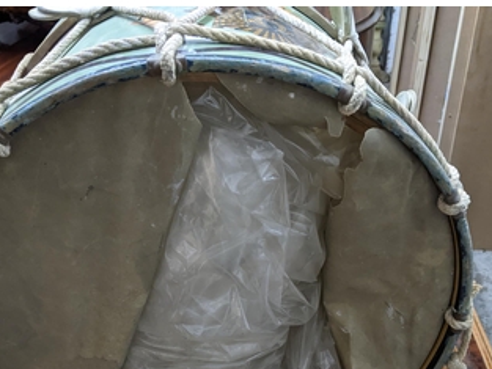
From the plastic bag at [233, 310] to the drum braid knot at [352, 80] it is 204 millimetres.
The object referred to as the drum braid knot at [352, 80] is roughly 50 millimetres long.
